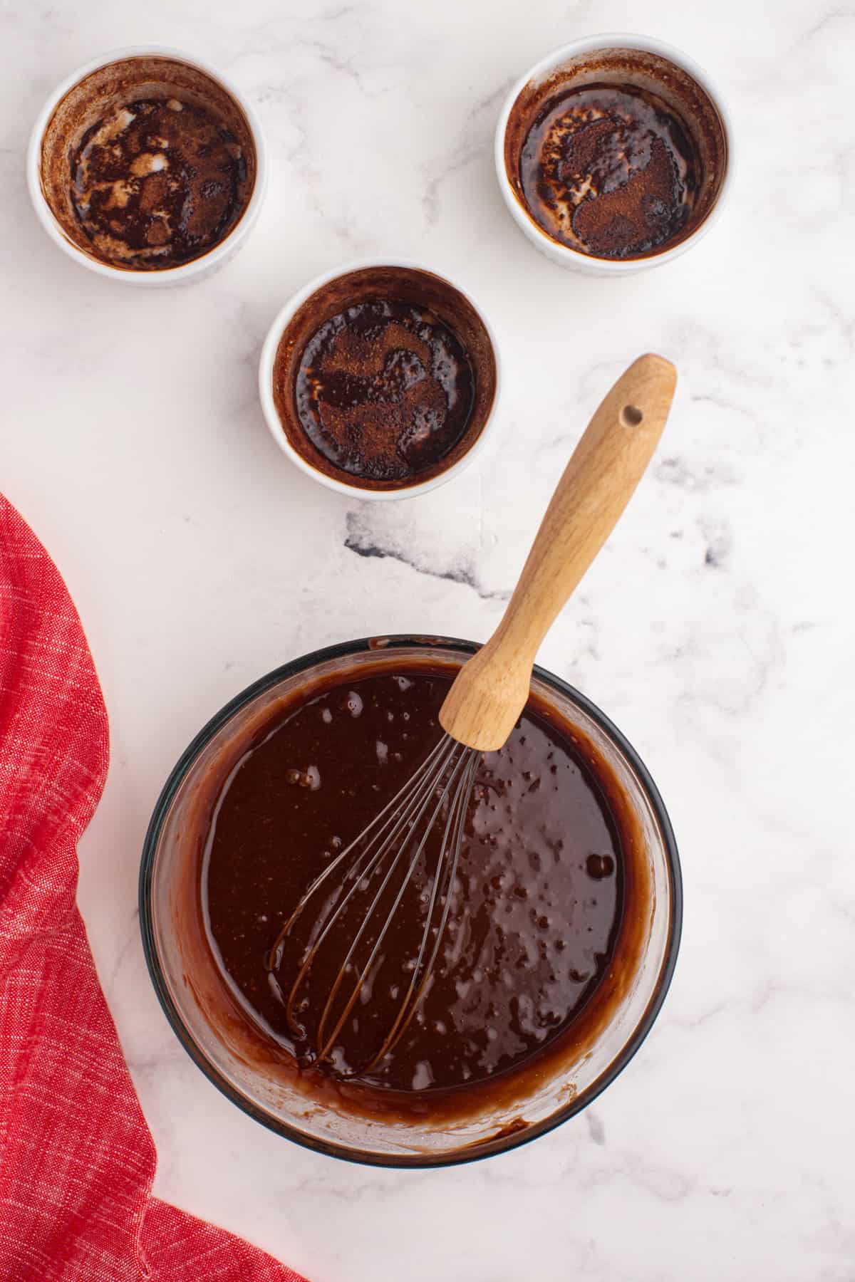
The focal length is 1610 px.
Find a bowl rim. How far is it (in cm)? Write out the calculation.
Location: (285, 1126)
Opposite edges: (173, 772), (638, 1045)
Size in the image = √((638 − 173)² + (1045 − 772)²) = 539 px
True size ≈ 20.2 cm
Depth = focal length × true size ÷ size in the image = 1610 × 20.2 ÷ 539 = 60.3 cm
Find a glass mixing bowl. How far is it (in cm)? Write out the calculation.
Location: (229, 1028)
Opposite edges: (140, 886), (663, 998)
Size in the image = √((663 − 140)² + (998 − 886)²) = 535 px
True size ≈ 20.4 cm
Depth = focal length × true size ÷ size in the image = 1610 × 20.4 ÷ 535 = 61.4 cm
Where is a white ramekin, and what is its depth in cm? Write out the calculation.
Location: (274, 416)
Opposite edges: (290, 298), (446, 480)
Size in the image = √((446 − 290)² + (480 − 298)²) = 240 px
True size ≈ 9.3 cm
Depth = focal length × true size ÷ size in the image = 1610 × 9.3 ÷ 240 = 62.4 cm
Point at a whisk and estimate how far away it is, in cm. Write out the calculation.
Location: (468, 735)
Opposite edges: (314, 1043), (663, 360)
Size in the image = √((663 − 314)² + (1043 − 360)²) = 767 px
True size ≈ 26.2 cm
Depth = focal length × true size ÷ size in the image = 1610 × 26.2 ÷ 767 = 55.0 cm
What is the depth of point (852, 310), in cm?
67.1
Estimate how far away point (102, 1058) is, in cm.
64.5
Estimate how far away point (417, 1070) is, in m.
0.619
